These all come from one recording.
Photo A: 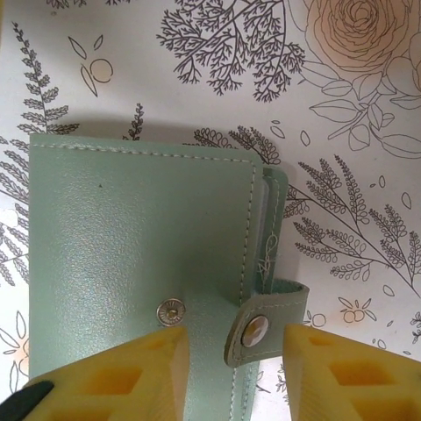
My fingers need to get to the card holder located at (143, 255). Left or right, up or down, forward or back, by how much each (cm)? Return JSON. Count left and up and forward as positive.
{"left_cm": 2.8, "up_cm": 1.6, "forward_cm": 1.8}

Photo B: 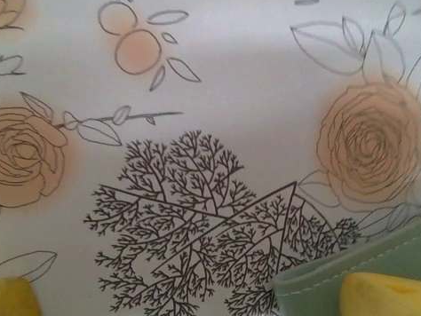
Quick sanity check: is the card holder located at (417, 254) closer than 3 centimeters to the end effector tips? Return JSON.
{"answer": false}

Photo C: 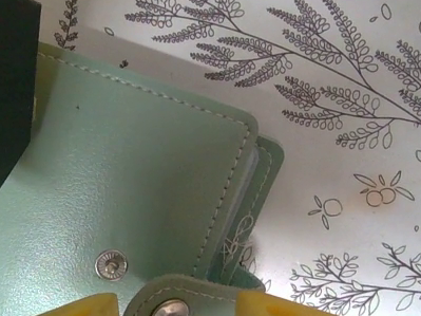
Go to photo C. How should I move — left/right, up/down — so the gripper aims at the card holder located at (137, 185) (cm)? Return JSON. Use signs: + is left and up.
{"left_cm": 1.0, "up_cm": 1.8}

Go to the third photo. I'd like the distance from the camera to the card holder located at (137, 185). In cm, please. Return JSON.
{"answer_cm": 10.9}

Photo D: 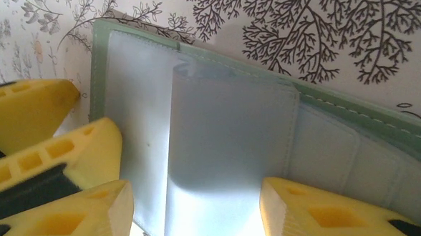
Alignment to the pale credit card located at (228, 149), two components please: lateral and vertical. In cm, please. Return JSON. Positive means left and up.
{"left_cm": -1.1, "up_cm": 1.1}

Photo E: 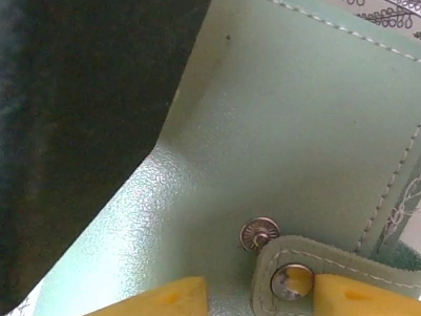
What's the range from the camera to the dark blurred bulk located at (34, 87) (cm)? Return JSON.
{"answer_cm": 3.7}

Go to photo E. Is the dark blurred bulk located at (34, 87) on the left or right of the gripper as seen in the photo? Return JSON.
{"answer": "left"}

